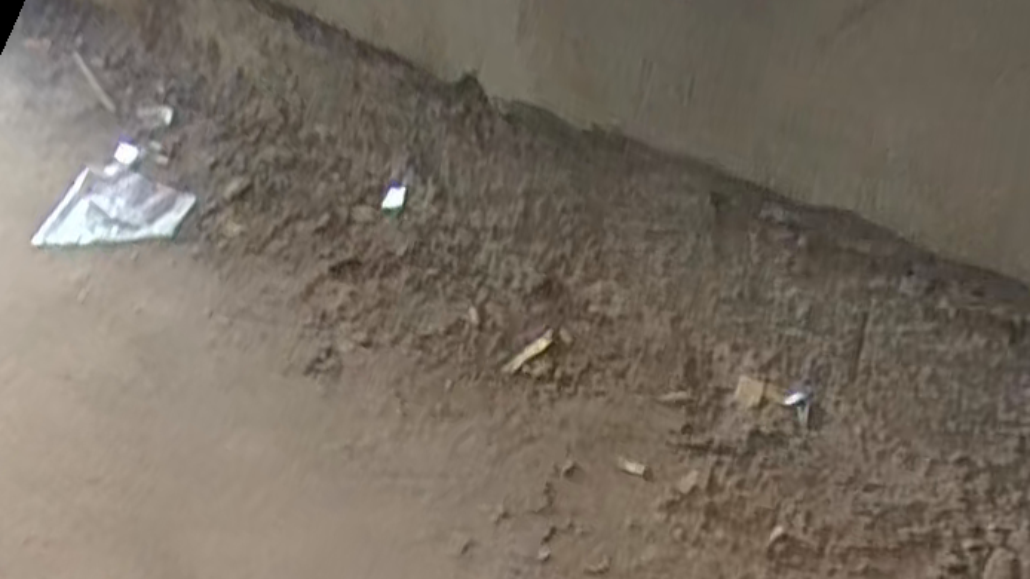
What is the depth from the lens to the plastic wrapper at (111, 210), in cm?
142.8
